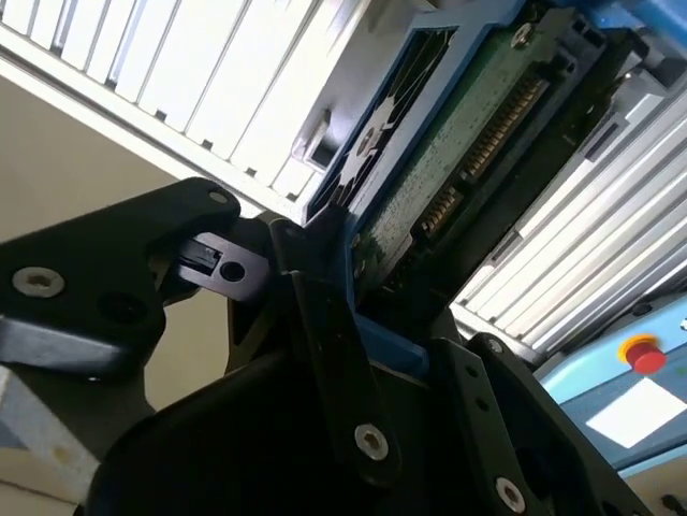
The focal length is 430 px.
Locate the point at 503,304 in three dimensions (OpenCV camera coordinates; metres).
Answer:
(0.161, 0.048, 0.420)

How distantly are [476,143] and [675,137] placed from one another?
1.079ft

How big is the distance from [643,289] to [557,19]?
404mm

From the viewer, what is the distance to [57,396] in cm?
6.2

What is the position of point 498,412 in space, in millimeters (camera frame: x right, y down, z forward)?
(33, 33, 88)

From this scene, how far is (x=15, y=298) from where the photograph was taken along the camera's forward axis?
0.205 ft

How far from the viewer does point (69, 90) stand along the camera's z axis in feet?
1.08

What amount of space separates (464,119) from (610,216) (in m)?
0.33

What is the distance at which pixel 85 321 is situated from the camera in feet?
0.21

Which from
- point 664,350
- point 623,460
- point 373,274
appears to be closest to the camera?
point 373,274

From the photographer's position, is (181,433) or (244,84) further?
(244,84)

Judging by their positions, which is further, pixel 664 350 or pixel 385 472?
pixel 664 350

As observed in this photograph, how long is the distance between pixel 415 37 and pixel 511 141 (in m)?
0.10

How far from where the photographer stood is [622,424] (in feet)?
1.50

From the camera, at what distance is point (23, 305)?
6.2 centimetres

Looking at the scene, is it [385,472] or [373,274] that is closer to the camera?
[385,472]

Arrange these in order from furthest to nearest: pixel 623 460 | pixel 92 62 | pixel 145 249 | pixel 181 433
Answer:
pixel 623 460 → pixel 92 62 → pixel 145 249 → pixel 181 433

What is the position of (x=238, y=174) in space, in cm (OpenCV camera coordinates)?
(-8.7, -6.8, 35.9)

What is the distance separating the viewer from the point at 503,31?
0.355 ft

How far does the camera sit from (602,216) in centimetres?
36.6

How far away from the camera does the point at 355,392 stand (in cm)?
7.3

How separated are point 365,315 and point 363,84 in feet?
0.78
